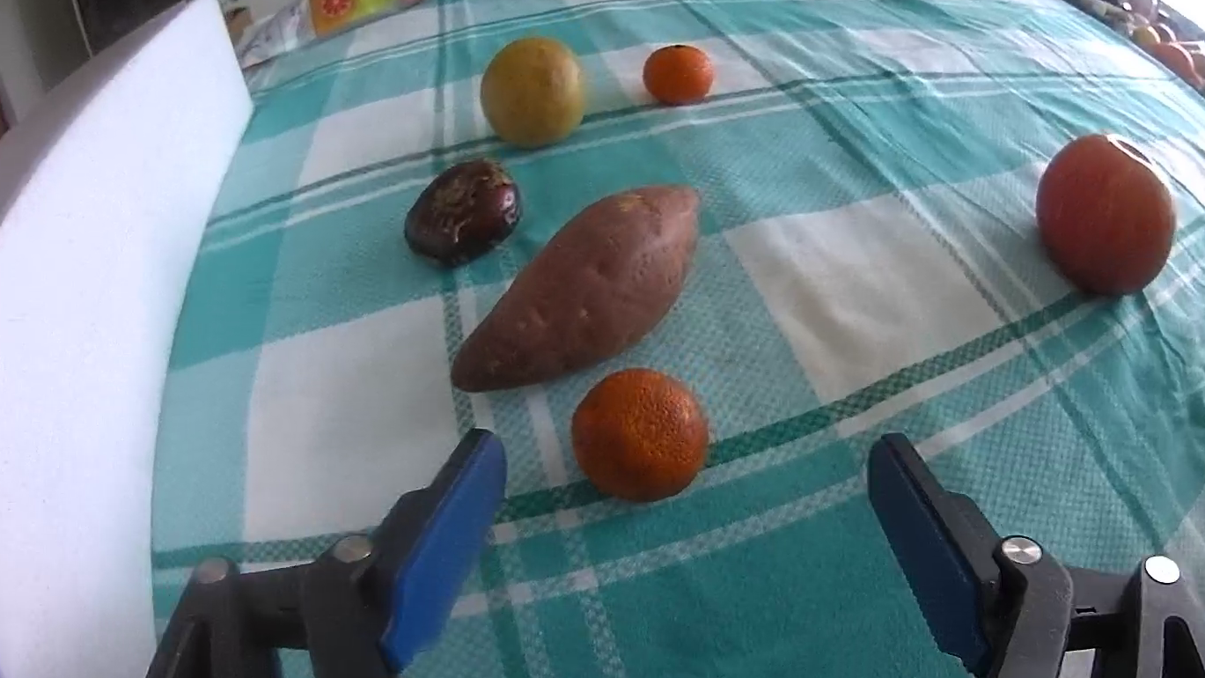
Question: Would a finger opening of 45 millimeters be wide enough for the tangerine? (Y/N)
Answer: Y.

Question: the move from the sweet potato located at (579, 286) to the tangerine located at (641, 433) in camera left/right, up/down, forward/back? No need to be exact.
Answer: Right: 17 millimeters, down: 32 millimeters, back: 18 millimeters.

